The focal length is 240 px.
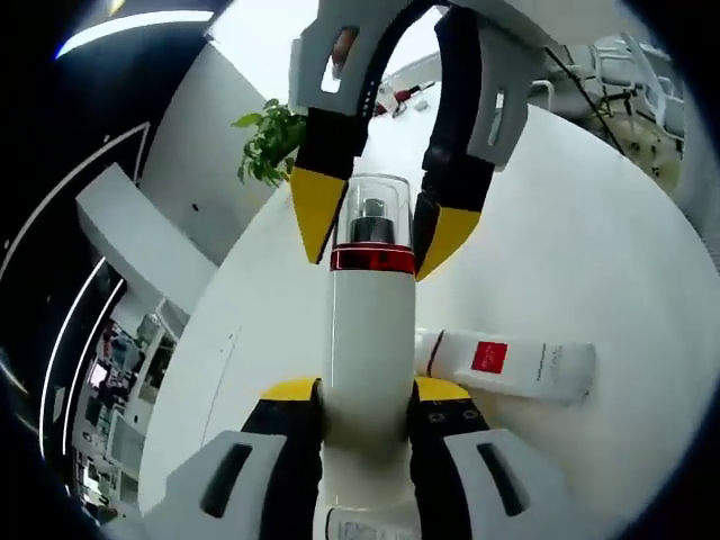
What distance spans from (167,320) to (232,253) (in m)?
0.956

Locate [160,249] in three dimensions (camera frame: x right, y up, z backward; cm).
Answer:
(-230.8, 23.3, -194.6)

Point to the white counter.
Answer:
[585, 259]

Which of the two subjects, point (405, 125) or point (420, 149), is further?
point (405, 125)

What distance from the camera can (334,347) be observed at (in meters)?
0.089

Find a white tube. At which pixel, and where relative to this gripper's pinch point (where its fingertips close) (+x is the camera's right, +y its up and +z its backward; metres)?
(506, 367), offset (0.068, 0.005, 0.035)

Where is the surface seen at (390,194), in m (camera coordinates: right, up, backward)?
(0.012, 0.035, -0.106)

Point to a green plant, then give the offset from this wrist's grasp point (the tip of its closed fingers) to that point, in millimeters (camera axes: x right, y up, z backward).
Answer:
(270, 137), offset (-285, 456, -485)

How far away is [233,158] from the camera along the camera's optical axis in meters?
2.178

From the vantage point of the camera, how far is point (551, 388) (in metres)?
0.069

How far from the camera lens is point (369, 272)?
95 mm

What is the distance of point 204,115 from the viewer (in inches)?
70.17

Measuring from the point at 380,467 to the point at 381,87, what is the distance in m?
1.449

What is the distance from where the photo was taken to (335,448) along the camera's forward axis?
7.8 cm

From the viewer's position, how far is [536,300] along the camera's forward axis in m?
0.120

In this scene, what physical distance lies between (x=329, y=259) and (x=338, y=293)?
22.1cm

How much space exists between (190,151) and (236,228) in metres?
1.274

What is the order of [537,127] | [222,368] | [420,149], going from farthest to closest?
1. [420,149]
2. [222,368]
3. [537,127]

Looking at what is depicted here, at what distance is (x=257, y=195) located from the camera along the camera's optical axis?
99.14 inches

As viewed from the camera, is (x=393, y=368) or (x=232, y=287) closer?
(x=393, y=368)
